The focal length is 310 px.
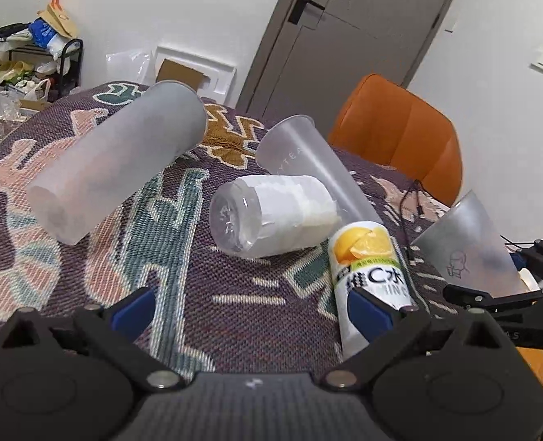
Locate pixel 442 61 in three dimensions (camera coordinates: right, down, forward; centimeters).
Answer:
(91.6, -82.5, 125.5)

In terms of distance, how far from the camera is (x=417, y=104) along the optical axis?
30.79 inches

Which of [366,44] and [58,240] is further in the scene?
[366,44]

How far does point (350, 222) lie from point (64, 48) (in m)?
1.656

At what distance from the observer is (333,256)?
262mm

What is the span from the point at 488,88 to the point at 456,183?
1.970 ft

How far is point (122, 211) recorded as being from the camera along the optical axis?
0.234 meters

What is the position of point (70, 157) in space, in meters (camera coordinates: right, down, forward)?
(-0.144, -0.045, 0.180)

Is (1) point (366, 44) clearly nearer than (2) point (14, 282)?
No

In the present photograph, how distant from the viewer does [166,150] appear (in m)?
0.260

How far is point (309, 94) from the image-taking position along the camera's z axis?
1.596 metres

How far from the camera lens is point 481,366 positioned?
0.180ft

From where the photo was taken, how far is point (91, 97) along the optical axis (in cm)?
35.4

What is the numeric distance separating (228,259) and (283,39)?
1503 mm

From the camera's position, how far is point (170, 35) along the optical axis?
1336 mm

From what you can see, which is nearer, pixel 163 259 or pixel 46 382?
pixel 46 382

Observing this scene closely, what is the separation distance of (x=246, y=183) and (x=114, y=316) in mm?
152
